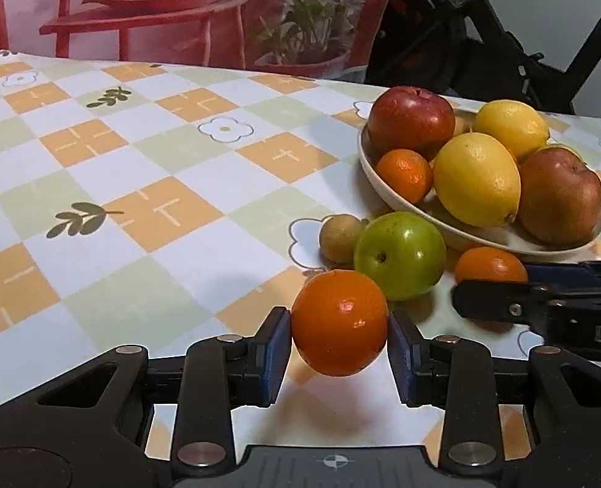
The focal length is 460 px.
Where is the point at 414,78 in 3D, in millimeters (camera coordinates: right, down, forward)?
(359, -524, 1348)

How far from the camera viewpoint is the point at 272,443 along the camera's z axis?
6.63 inches

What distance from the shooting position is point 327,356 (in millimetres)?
140

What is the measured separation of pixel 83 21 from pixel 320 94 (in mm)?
538

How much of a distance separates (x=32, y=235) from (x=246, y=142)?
17.3cm

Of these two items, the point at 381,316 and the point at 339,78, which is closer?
the point at 381,316

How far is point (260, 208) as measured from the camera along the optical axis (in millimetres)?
280

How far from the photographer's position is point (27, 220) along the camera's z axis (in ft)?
0.789

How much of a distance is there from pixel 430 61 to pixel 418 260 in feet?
4.133

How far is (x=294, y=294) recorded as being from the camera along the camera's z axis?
0.757 ft

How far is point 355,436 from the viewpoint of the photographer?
0.175m

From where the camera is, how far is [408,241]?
0.691 feet

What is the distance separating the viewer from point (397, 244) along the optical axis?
0.210 m

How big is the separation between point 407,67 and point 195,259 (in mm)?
1303

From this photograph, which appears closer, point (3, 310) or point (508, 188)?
point (3, 310)

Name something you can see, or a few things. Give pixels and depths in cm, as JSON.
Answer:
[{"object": "table", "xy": [70, 164], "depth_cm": 28.7}]

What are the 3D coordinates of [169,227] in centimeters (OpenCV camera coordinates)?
(-7.6, -0.9, 25.6)

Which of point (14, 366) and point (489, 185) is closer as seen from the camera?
point (14, 366)
